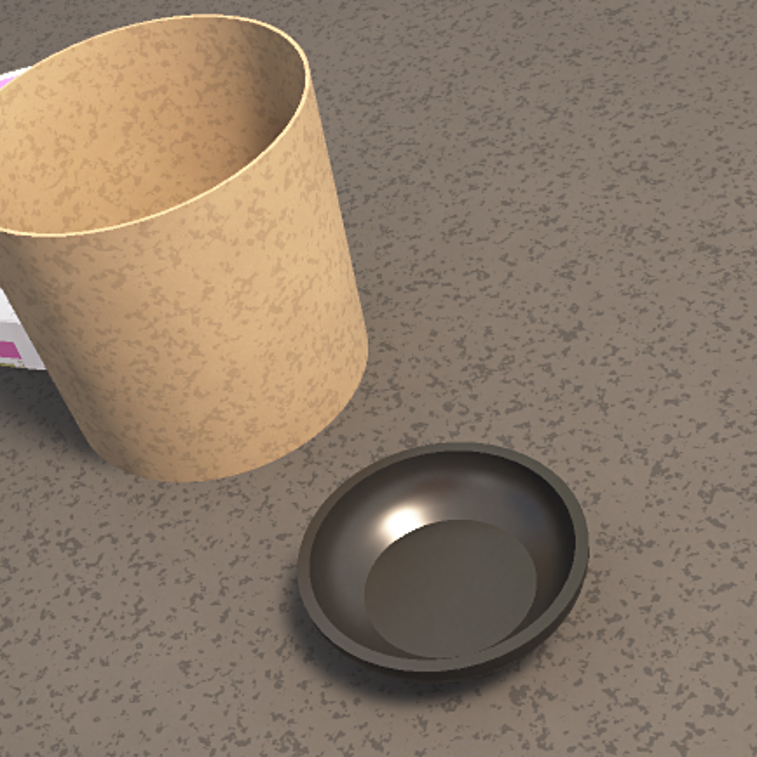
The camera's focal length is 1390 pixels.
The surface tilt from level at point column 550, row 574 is 35°.
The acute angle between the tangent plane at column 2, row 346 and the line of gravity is 0°.
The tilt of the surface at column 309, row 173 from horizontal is 88°.
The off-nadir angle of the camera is 48°.
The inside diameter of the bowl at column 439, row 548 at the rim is 8 cm.
